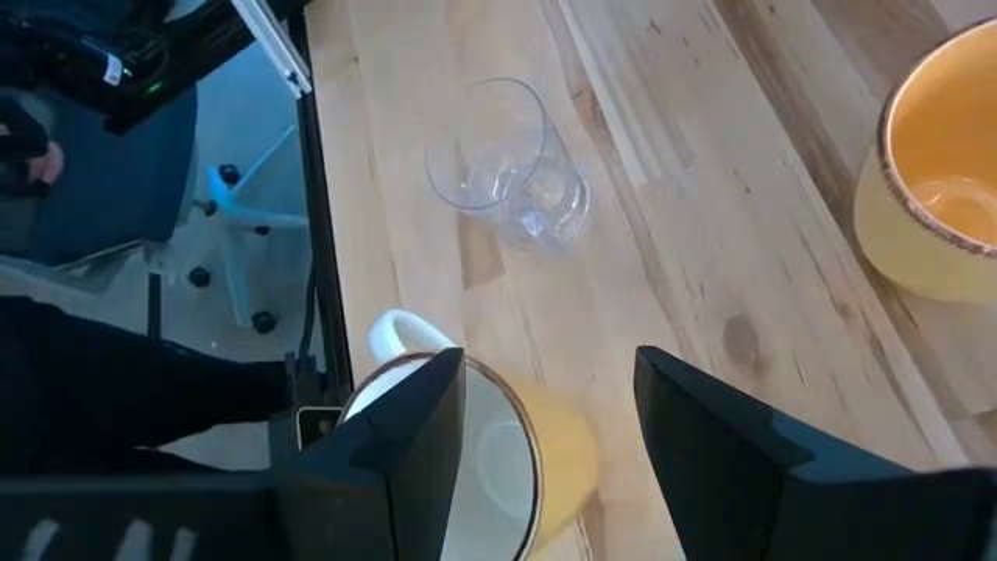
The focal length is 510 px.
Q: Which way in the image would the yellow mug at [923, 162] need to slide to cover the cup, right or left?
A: left
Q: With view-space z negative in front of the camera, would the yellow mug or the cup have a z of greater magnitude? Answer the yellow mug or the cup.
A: the cup
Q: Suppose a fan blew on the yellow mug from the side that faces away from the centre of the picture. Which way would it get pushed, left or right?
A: left
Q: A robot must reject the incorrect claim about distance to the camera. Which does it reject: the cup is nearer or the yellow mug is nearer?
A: the cup is nearer
